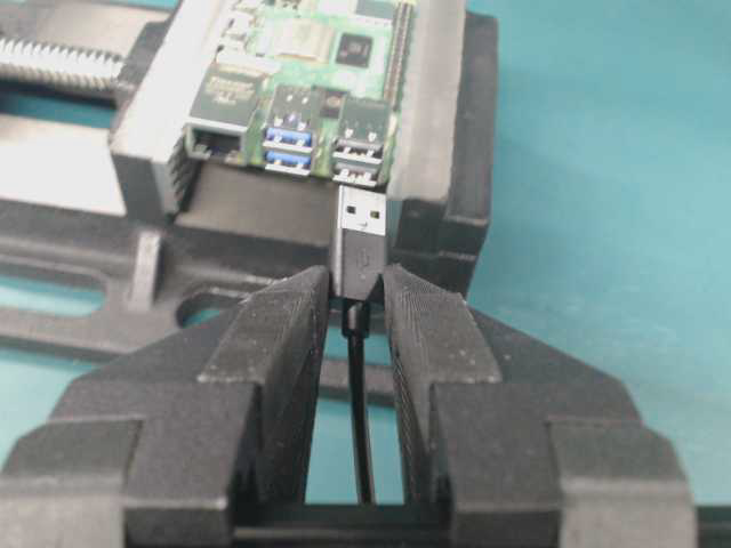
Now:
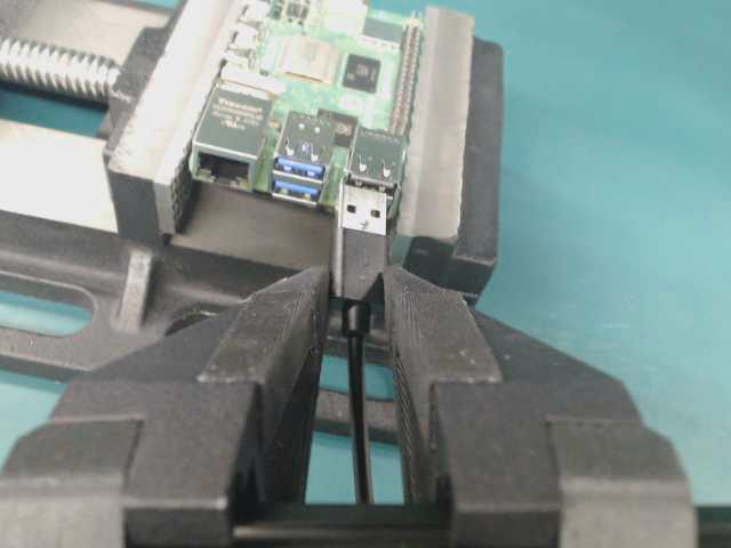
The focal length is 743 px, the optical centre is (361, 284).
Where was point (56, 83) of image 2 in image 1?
[66, 79]
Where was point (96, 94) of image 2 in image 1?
[103, 87]
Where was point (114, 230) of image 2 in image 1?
[122, 212]
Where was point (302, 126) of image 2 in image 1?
[290, 97]
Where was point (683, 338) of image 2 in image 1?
[698, 298]
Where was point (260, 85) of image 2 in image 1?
[255, 65]
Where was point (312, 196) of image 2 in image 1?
[303, 166]
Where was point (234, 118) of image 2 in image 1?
[226, 94]
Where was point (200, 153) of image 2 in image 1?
[194, 129]
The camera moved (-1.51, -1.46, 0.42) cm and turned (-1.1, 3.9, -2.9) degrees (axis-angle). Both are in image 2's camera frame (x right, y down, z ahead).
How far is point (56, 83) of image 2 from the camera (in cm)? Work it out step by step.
Match in image 1: (66, 79)
Lens distortion: small
Without the rotation = (66, 79) rotated by (1.1, -3.9, 2.9) degrees = (15, 41)
Parallax in y = 41 − 83 = -42 px
Pixels from centre = 41 − 284 = -243 px
Depth = (focal length × move down − pixels from centre × move ahead) ÷ parallax = (743 × (-1.46) − (-243) × 0.42) ÷ (-42) = (-1084.78 − (-102.06)) ÷ (-42) = -982.72 ÷ (-42) = 23.4 cm
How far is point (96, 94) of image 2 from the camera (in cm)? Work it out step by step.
Match in image 1: (103, 87)
Lens distortion: small
Without the rotation = (103, 87) rotated by (1.1, -3.9, 2.9) degrees = (54, 52)
Parallax in x = 54 − 96 = -42 px
Pixels from centre = 54 − 361 = -307 px
Depth = (focal length × move right − pixels from centre × move ahead) ÷ parallax = (743 × (-1.51) − (-307) × 0.42) ÷ (-42) = (-1121.93 − (-128.94)) ÷ (-42) = -992.99 ÷ (-42) = 23.6 cm
